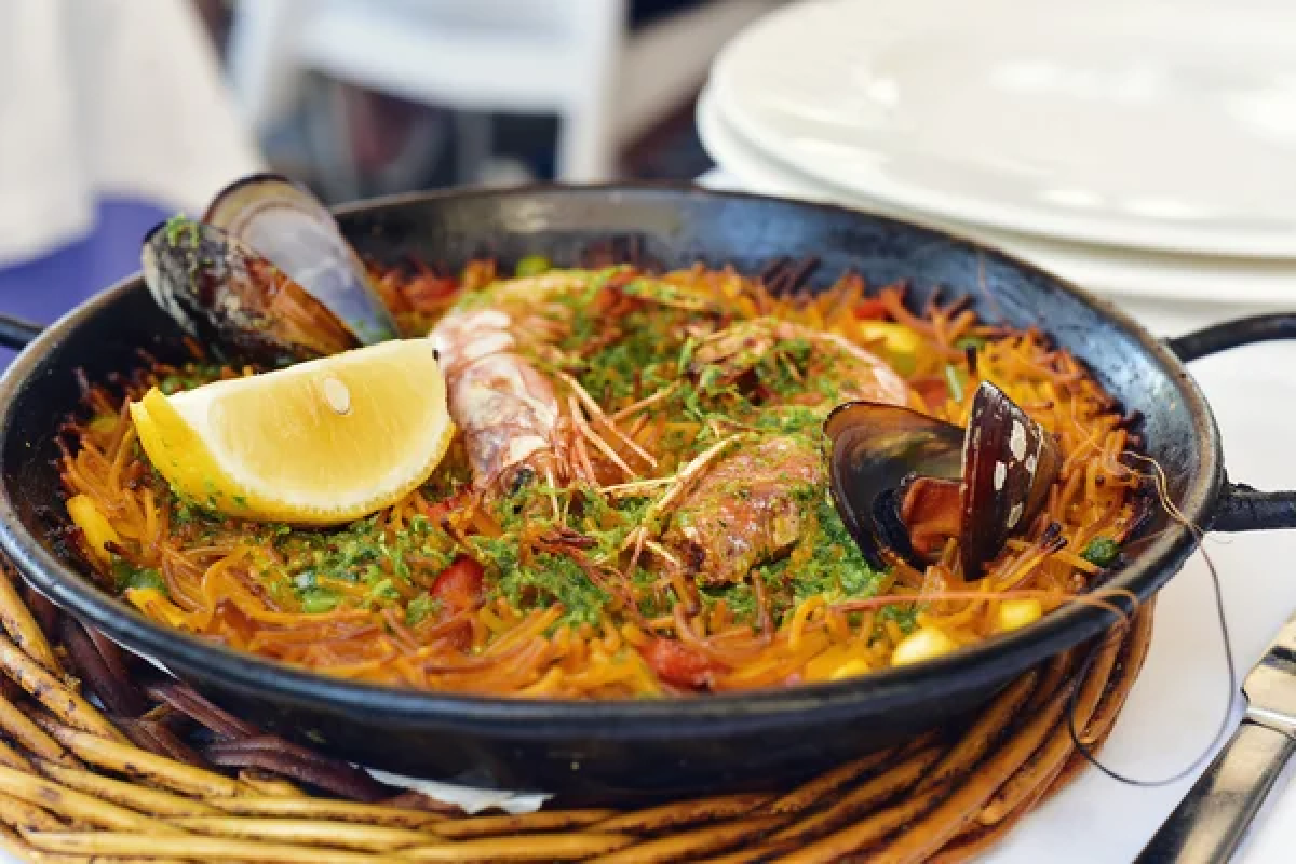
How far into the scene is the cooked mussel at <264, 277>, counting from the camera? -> 0.499 metres
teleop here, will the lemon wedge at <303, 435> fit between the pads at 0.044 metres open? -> Yes
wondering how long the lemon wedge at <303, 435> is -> 0.064 metres
